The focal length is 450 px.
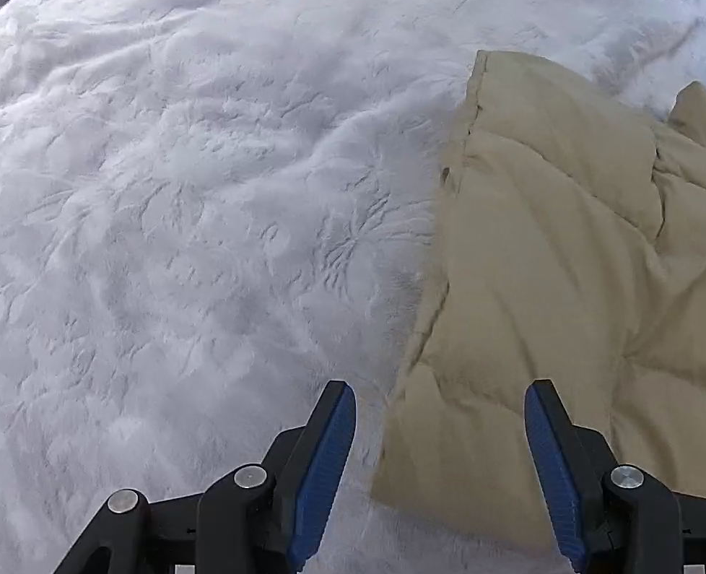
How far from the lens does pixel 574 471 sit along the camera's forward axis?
71mm

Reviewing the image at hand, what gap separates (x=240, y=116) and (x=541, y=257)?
0.187 meters

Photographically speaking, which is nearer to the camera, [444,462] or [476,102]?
[444,462]

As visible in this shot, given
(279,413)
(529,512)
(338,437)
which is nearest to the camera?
(338,437)

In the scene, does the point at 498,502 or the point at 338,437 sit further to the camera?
the point at 498,502

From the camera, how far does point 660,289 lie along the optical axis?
0.177 meters

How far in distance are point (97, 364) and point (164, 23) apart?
24.7cm

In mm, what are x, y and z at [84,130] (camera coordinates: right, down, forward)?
(-174, -94, 234)

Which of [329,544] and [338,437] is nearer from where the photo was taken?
[338,437]

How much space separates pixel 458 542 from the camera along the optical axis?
167 millimetres

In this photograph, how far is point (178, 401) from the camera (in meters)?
0.185

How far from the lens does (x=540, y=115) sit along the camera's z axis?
7.72 inches

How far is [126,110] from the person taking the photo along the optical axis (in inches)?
9.57

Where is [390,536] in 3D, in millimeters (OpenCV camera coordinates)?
(11, 104, 167)

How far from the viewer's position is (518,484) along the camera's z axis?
0.485ft

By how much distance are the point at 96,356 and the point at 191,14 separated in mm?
251

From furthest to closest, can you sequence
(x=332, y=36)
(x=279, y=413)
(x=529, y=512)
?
1. (x=332, y=36)
2. (x=279, y=413)
3. (x=529, y=512)

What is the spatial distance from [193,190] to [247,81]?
0.087 metres

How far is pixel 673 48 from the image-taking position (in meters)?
0.344

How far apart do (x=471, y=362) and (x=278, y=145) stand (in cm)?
16.1

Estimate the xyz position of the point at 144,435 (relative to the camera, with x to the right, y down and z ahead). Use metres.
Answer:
(-0.096, 0.065, 0.177)

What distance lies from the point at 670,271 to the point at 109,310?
0.276 meters

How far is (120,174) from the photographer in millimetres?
224
